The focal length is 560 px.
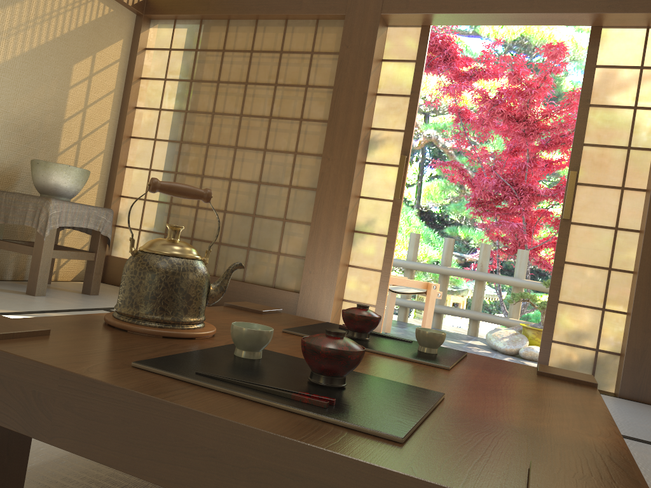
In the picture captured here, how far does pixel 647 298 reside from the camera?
3.18 m

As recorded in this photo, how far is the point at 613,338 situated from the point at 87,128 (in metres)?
3.99

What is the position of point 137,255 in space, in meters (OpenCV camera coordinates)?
(-0.37, 0.02, 1.10)

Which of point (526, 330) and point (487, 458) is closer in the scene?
point (487, 458)

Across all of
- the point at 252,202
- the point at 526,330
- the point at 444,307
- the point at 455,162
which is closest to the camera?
the point at 252,202

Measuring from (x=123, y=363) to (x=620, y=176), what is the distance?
3.42 meters

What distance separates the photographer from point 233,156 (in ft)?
14.2

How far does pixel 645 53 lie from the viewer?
345cm

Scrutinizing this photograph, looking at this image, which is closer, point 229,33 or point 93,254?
point 93,254

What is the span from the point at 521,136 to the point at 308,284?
138 inches

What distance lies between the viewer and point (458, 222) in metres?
9.76

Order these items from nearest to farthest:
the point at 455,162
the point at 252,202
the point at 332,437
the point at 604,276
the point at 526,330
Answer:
the point at 332,437
the point at 604,276
the point at 252,202
the point at 526,330
the point at 455,162

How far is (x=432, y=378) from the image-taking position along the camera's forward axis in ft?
3.54

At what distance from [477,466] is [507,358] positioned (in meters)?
4.48

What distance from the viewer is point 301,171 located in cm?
411

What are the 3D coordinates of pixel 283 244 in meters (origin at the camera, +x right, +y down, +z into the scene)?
(-0.30, 0.00, 4.12)

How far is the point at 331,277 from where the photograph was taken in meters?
3.87

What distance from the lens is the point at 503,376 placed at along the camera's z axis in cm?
123

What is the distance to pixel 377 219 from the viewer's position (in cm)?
399

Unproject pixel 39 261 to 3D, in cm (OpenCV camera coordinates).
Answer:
(-170, 10, 336)

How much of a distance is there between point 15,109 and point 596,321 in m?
3.99

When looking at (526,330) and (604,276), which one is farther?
(526,330)

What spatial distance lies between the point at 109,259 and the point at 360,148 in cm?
229
